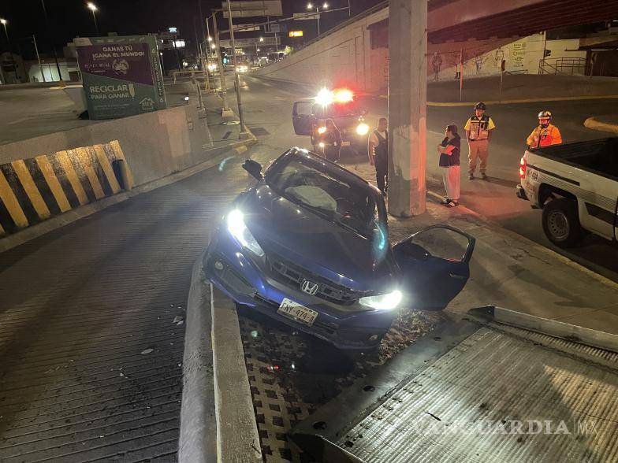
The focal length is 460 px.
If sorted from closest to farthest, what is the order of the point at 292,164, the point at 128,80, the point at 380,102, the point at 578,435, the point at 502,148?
the point at 578,435 < the point at 292,164 < the point at 128,80 < the point at 502,148 < the point at 380,102

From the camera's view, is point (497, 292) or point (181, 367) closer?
point (181, 367)

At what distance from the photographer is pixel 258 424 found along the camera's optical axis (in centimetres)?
310

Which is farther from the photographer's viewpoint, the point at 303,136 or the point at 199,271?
the point at 303,136

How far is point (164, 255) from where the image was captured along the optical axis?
6719 millimetres

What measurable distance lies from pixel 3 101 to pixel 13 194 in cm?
1713

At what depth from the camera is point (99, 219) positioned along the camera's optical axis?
8492 millimetres

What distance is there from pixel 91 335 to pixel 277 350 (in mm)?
1932

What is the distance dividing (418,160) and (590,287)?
3.61 meters

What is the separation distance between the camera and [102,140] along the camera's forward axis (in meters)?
10.5

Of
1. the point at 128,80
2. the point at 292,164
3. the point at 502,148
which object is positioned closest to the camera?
the point at 292,164

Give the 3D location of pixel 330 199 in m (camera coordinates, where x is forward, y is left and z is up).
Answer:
(5.20, -0.25, 0.36)

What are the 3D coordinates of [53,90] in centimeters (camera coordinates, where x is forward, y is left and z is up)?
(2706, 1516, 836)

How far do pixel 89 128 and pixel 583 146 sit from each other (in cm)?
993

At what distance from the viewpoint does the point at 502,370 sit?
3.12 meters

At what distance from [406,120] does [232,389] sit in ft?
20.6

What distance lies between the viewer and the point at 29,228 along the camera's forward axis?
752 cm

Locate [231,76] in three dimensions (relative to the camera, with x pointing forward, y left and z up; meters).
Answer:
(67.00, 11.43, 22.80)

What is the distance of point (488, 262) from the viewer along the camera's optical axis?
266 inches

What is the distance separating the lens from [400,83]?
8.07 meters

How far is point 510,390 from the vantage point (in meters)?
2.91

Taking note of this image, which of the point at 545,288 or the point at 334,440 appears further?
the point at 545,288

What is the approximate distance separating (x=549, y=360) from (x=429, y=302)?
2.13 meters
